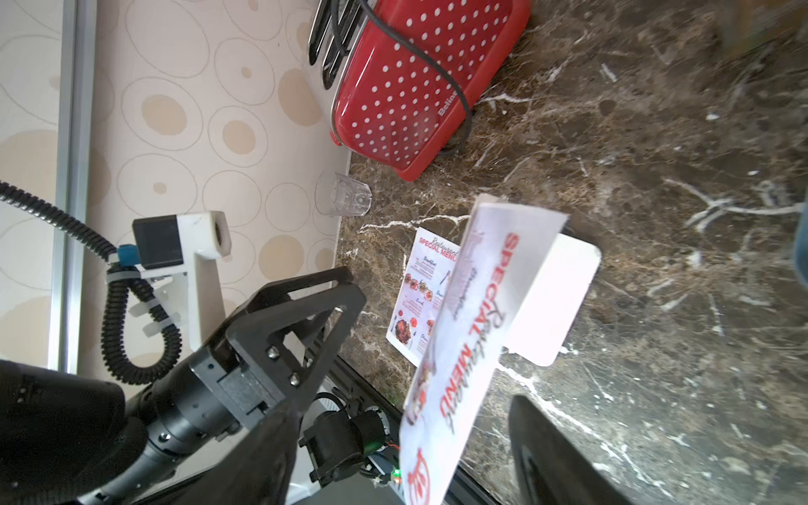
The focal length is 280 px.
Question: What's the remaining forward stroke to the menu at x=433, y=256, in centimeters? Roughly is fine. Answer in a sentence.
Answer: Only counting the approach direction, the menu at x=433, y=256 is forward of the fingertip plane by 35 centimeters.

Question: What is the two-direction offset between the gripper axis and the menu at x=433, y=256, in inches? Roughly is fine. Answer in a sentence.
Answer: To line the gripper up with the menu at x=433, y=256 in its own frame, it should move 2 inches right and 5 inches down.

